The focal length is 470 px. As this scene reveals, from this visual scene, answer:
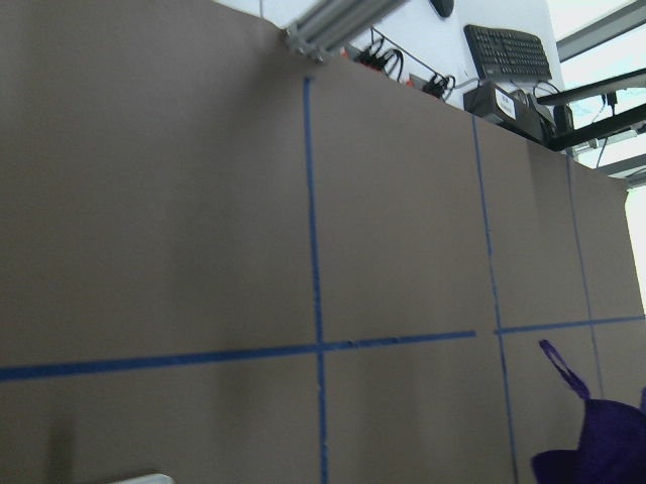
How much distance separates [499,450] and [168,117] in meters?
0.658

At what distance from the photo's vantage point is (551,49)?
1.508 metres

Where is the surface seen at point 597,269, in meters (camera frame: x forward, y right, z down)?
(1.129, 0.658, 0.060)

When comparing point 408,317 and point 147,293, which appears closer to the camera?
point 147,293

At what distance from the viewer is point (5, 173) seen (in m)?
0.358

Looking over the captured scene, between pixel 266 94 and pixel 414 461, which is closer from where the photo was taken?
pixel 266 94

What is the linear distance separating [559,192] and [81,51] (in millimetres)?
999

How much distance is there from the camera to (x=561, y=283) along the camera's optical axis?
979mm

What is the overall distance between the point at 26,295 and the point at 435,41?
0.948 meters

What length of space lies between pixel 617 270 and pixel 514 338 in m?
0.614

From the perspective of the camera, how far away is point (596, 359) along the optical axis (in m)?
1.024

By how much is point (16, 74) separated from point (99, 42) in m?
0.081

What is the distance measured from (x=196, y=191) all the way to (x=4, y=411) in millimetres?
239

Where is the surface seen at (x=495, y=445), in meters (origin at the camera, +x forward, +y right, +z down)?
(0.711, 0.260, 0.304)

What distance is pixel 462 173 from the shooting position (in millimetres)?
802

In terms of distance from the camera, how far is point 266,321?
486 mm

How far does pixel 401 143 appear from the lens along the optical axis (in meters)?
0.703

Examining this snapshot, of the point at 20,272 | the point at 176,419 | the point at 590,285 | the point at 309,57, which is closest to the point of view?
the point at 20,272

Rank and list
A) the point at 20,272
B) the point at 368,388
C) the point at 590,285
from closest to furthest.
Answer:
the point at 20,272, the point at 368,388, the point at 590,285

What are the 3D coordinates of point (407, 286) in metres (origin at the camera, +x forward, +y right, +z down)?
(0.646, 0.115, 0.058)

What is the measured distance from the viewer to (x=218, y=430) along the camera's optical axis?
0.429m

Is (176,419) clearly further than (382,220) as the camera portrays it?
No

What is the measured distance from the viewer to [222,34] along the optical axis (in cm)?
52.2
